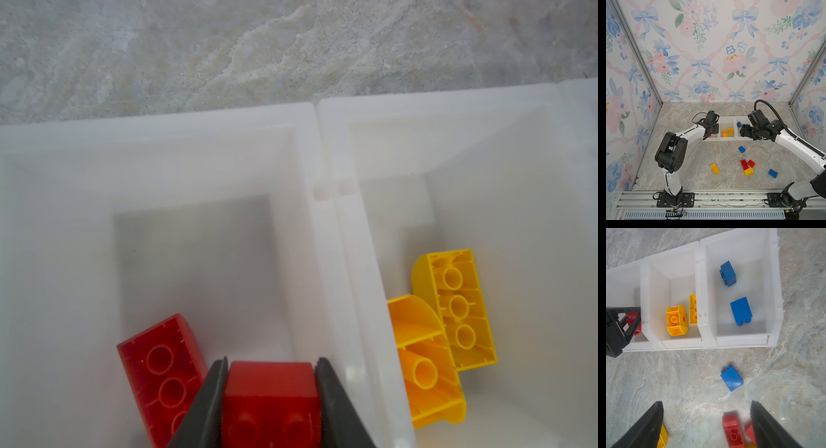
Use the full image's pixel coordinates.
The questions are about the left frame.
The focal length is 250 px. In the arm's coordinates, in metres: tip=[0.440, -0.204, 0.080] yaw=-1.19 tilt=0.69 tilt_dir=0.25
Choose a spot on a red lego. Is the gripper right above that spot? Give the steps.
Red lego: pixel (270, 392)
Spot straight below the gripper: (266, 374)
Error right in the image ≈ -0.001 m
Error up in the image ≈ 0.000 m
Image right, in the arm's axes = (cos(yaw), sin(yaw)) = (cos(-1.19), sin(-1.19)) = (0.372, -0.928)
Image up, in the arm's axes = (-sin(yaw), cos(yaw)) = (0.928, 0.372)
Move = error right × image right + error up × image up = -0.001 × (0.372, -0.928) + 0.000 × (0.928, 0.372) = (0.000, 0.001) m
New position = tip + move = (0.440, -0.204) + (0.000, 0.001) = (0.440, -0.203) m
Distance to move = √(0.000² + 0.001²) = 0.001 m
Lined up (within 0.02 m)? 0.001 < 0.02, so yes
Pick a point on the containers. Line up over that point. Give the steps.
Containers: pixel (133, 147)
Spot straight below the gripper: (266, 374)
Error right in the image ≈ -0.050 m
Error up in the image ≈ 0.077 m
Image right, in the arm's axes = (cos(yaw), sin(yaw)) = (cos(-1.19), sin(-1.19)) = (0.372, -0.928)
Image up, in the arm's axes = (-sin(yaw), cos(yaw)) = (0.928, 0.372)
Move = error right × image right + error up × image up = -0.050 × (0.372, -0.928) + 0.077 × (0.928, 0.372) = (0.053, 0.075) m
New position = tip + move = (0.440, -0.204) + (0.053, 0.075) = (0.493, -0.129) m
Distance to move = √(0.053² + 0.075²) = 0.092 m
Lined up to begin with (within 0.02 m)? 0.092 ≥ 0.02, so no
